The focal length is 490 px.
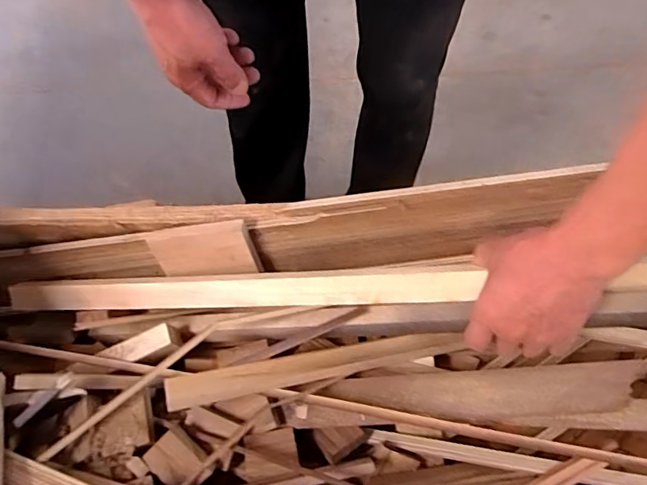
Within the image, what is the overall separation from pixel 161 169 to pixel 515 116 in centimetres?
86.2

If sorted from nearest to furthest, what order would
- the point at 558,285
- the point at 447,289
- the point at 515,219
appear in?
the point at 558,285 → the point at 447,289 → the point at 515,219

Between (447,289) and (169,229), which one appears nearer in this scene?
(447,289)

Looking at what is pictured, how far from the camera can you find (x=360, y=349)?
1.709ft

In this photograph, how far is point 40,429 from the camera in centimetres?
50.6

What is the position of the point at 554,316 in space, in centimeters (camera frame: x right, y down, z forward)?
(18.7, 6.0, 38.3)

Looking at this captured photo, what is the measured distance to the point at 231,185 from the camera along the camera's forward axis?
3.868 ft

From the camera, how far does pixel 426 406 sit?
18.44 inches

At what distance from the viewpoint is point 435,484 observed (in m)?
0.47

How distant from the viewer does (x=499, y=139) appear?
1.13m

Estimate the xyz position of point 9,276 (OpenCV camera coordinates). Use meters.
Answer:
(-0.382, 0.043, 0.607)

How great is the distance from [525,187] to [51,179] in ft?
3.58

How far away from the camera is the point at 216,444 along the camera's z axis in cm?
46.4

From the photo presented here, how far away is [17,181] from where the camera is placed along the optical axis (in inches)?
46.03

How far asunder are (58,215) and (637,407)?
2.027 ft

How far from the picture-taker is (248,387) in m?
0.47

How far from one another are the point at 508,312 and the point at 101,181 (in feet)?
3.50

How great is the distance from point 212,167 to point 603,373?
0.97 metres

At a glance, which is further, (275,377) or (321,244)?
(321,244)

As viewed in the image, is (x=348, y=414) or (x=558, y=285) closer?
(x=558, y=285)

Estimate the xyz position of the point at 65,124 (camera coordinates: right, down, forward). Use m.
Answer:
(-0.637, -0.288, 1.243)

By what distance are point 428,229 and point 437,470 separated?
253mm

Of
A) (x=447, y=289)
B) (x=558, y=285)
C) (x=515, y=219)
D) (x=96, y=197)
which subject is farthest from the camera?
(x=96, y=197)
